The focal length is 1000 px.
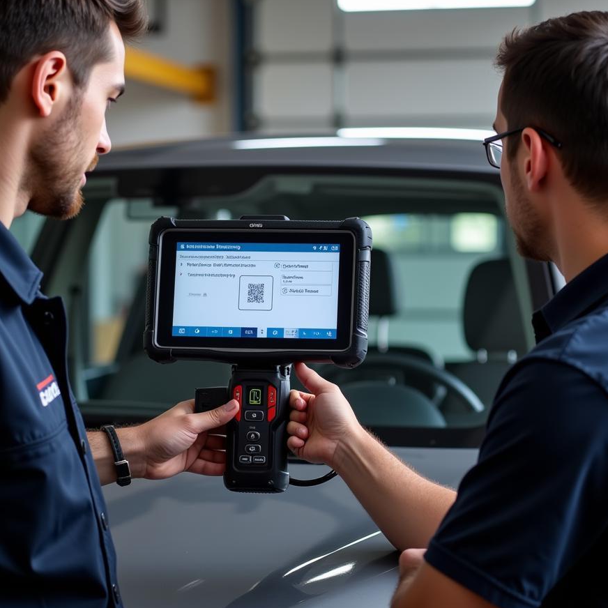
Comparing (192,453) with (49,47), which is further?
(192,453)

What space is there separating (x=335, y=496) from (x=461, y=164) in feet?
2.76

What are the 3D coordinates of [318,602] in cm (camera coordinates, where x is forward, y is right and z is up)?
(148, 2, -45)

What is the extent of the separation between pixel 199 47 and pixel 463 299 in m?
7.48

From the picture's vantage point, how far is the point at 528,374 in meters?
1.11

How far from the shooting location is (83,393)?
9.37ft

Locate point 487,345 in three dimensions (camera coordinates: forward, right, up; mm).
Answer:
(2547, 471, -106)

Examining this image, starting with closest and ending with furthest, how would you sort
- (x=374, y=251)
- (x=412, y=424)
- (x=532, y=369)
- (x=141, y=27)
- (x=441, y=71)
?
1. (x=532, y=369)
2. (x=141, y=27)
3. (x=412, y=424)
4. (x=374, y=251)
5. (x=441, y=71)

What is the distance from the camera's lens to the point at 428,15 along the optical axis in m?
8.66

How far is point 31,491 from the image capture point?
117 cm

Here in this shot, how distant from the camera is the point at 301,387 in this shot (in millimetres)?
2267

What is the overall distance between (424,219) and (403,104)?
128 cm

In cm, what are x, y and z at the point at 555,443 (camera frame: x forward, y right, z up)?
(105, 27, -15)

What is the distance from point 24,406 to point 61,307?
7.7 inches

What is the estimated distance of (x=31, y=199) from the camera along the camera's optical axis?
4.51ft

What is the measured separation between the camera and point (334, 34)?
29.0ft

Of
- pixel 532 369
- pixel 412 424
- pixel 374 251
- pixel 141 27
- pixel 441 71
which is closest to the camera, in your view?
pixel 532 369

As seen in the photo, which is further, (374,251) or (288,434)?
(374,251)

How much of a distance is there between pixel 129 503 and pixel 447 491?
2.07ft

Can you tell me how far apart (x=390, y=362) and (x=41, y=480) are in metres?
1.55

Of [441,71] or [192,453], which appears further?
[441,71]

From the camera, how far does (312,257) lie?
1690 millimetres

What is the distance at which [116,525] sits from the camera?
181cm
